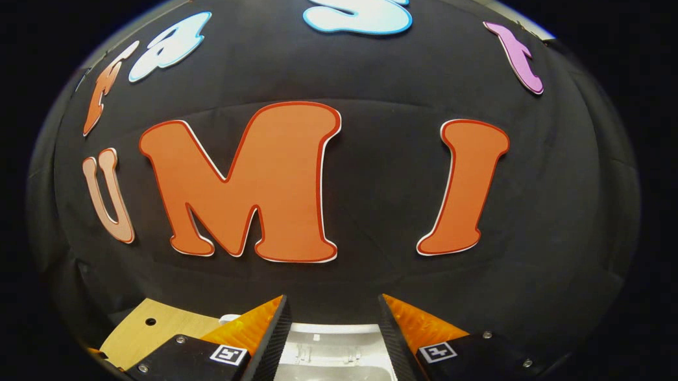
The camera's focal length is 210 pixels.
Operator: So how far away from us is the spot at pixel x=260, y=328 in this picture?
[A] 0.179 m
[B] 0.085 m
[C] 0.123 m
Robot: [B] 0.085 m
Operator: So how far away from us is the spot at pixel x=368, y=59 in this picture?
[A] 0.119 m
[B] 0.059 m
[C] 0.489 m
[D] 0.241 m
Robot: [D] 0.241 m
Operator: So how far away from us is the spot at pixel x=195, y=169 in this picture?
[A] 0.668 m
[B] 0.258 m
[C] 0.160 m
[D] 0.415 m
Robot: [B] 0.258 m
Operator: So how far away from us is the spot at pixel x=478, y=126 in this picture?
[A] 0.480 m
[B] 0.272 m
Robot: [B] 0.272 m
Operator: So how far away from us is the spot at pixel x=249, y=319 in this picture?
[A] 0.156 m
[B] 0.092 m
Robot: [B] 0.092 m
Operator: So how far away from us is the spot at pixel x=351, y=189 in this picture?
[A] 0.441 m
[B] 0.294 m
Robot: [B] 0.294 m
